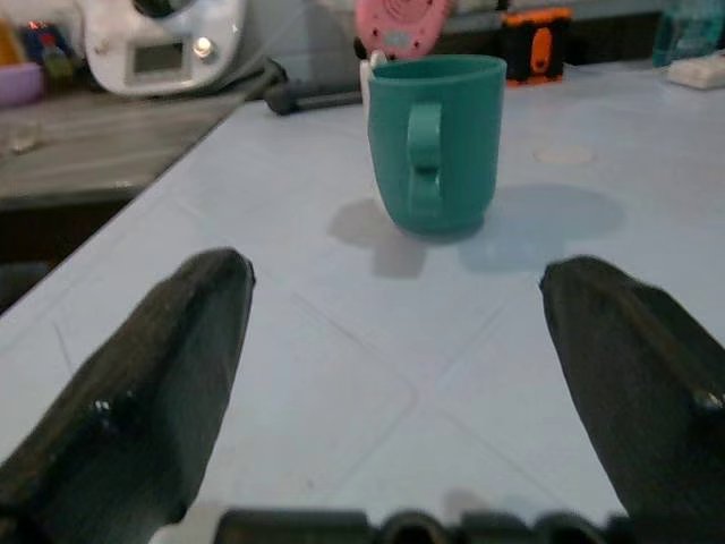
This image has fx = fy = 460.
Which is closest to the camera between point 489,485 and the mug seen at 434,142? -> Point 489,485 is closer.
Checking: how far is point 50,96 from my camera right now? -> Depth: 100.9 centimeters.
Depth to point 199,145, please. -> It's about 55.7 centimeters away.
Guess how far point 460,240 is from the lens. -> Point 460,240 sits about 28.5 centimeters away.
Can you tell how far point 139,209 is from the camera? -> About 39.9 centimeters.
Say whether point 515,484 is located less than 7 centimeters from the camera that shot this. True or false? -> false
